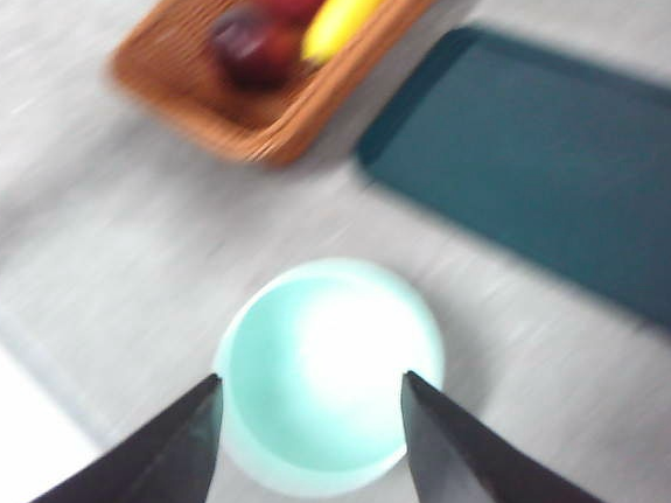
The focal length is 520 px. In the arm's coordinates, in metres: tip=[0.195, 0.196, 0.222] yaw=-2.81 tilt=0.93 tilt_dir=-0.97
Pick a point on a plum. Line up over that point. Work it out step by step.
Plum: pixel (256, 46)
Where the gripper would land: (426, 490)
Error right in the picture ≈ -0.088 m
Error up in the picture ≈ 0.303 m
Picture right, in the arm's axes = (cos(yaw), sin(yaw)) = (cos(-2.81), sin(-2.81)) = (-0.946, -0.326)
Picture up, in the arm's axes = (-sin(yaw), cos(yaw)) = (0.326, -0.946)
Move = error right × picture right + error up × picture up = -0.088 × (-0.946, -0.326) + 0.303 × (0.326, -0.946) = (0.182, -0.258) m
Target = tip + move = (0.195, 0.196) + (0.182, -0.258) = (0.377, -0.062) m
Length of the move = √(0.182² + (-0.258)²) = 0.316 m
Lined up before the move (within 0.02 m)? 0.316 ≥ 0.02, so no
